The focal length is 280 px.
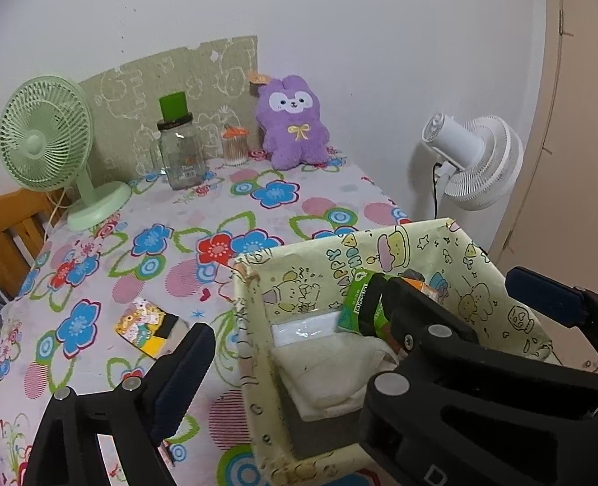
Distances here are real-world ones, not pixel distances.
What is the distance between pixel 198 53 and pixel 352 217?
48.6 cm

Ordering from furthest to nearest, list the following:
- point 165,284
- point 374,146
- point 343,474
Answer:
point 374,146 > point 165,284 > point 343,474

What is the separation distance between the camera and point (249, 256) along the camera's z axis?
20.2cm

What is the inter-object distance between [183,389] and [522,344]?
0.216 m

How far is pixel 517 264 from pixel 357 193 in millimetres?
1090

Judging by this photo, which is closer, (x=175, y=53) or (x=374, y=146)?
(x=175, y=53)

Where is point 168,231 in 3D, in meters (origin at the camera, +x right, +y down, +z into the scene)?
(-0.207, -0.020, 0.409)

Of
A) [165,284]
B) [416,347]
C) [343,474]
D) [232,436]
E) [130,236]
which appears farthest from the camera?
[130,236]

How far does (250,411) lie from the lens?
117 mm

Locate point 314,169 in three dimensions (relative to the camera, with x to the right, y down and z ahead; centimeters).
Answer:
(3.0, -14.6, 54.0)

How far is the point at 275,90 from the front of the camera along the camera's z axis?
0.529 m

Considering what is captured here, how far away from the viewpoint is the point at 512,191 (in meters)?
0.959

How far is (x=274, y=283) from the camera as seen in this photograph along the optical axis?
222mm

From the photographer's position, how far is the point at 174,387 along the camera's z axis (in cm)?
7.5

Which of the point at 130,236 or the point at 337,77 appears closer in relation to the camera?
the point at 130,236

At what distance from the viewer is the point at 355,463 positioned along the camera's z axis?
3.69 inches

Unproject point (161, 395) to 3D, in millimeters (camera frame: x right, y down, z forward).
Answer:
(-43, 46, 68)

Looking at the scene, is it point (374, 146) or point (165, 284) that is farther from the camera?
point (374, 146)

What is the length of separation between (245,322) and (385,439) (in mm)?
123

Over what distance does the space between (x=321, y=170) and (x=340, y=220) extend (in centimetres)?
17.4

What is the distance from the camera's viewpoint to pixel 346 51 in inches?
21.65

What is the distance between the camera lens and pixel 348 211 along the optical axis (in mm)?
421

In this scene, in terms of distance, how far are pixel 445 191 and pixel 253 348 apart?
0.718 m
